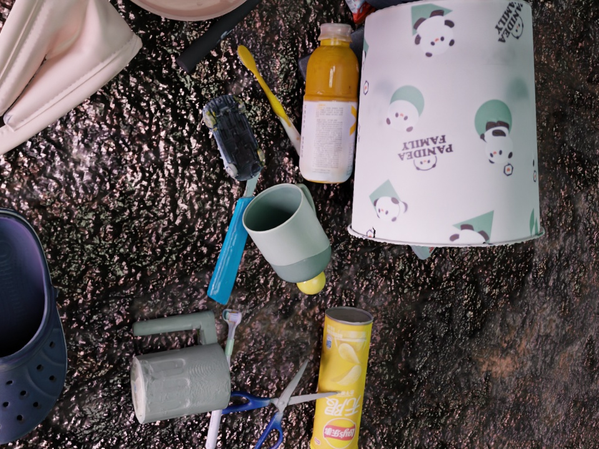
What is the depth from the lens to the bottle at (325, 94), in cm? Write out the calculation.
Opposite edges: (336, 23), (324, 183)
Actual size parallel to the image plane ~ 19.8 cm
Size in pixels = sqrt((336 - 324)**2 + (183 - 23)**2) = 160 px
Focal length ~ 570 px
Depth = focal length * actual size / size in pixels = 570 * 19.8 / 160 = 70.5 cm
